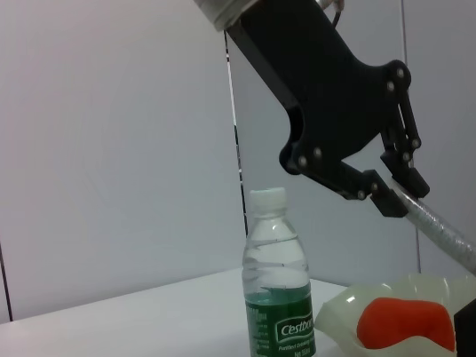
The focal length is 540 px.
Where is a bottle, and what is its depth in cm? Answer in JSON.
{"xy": [275, 266], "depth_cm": 45.2}
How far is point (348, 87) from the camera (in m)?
0.29
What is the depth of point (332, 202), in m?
0.80
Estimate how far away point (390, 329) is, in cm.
46.4
